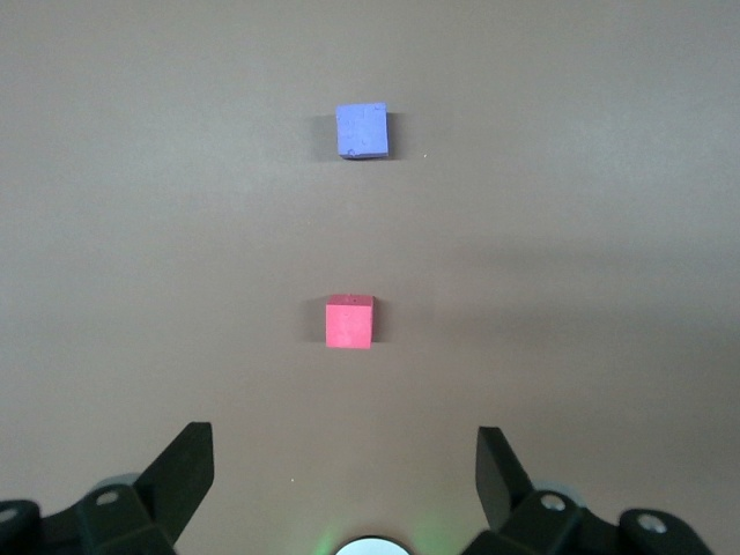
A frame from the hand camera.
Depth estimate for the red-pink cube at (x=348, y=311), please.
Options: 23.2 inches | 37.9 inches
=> 23.2 inches
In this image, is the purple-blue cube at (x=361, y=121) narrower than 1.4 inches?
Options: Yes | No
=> No
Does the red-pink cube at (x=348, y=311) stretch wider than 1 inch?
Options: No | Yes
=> Yes
